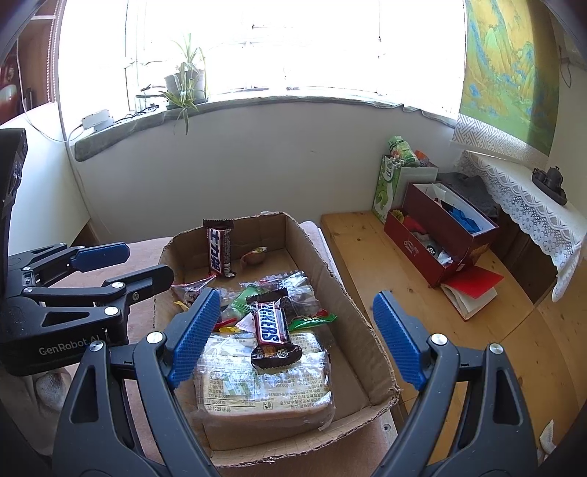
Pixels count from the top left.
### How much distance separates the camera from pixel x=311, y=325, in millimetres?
About 196 mm.

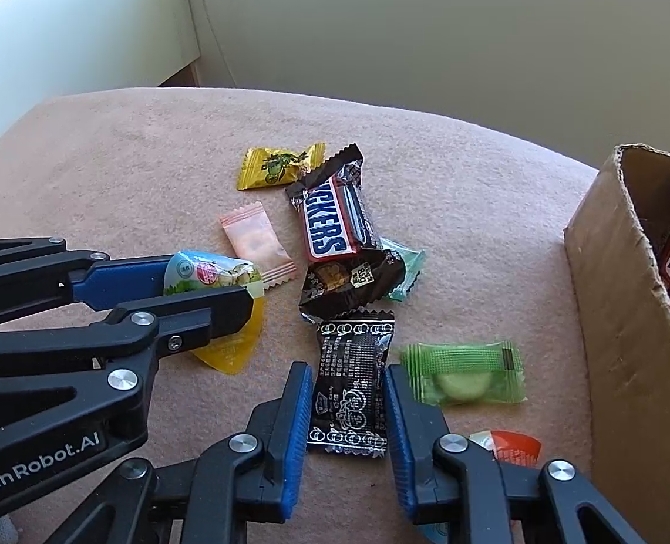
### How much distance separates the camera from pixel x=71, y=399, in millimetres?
About 60 mm.

